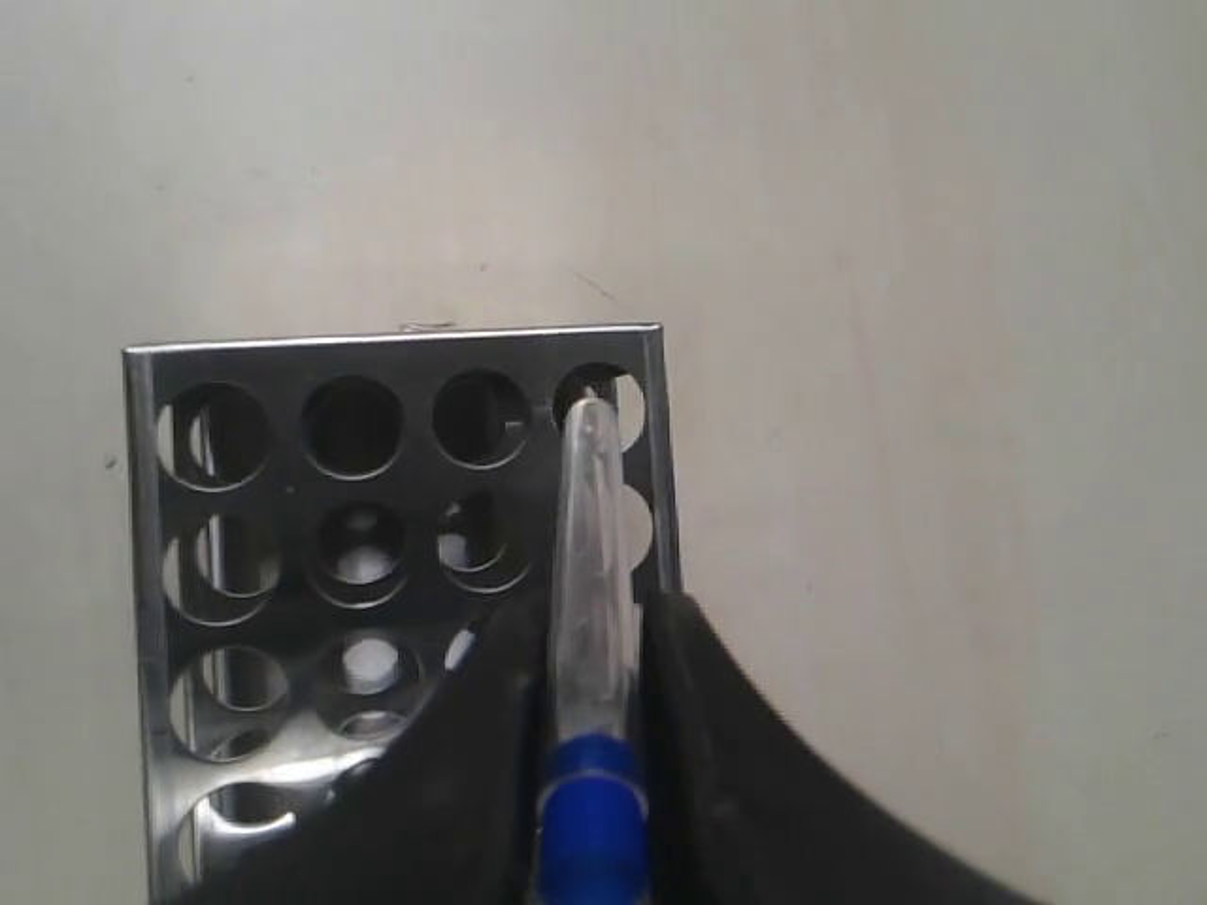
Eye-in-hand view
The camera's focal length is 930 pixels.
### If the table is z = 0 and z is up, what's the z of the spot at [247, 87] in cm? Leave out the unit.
0.0

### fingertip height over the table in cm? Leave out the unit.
16.4

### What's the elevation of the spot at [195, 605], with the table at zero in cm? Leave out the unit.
8.3

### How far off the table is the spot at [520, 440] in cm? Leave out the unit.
8.4

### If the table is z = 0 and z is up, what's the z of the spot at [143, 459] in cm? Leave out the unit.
8.5

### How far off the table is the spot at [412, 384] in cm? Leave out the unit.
8.5

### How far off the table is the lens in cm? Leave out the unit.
28.3

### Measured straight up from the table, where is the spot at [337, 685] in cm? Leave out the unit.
8.4

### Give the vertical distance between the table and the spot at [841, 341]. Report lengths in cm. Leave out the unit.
0.0

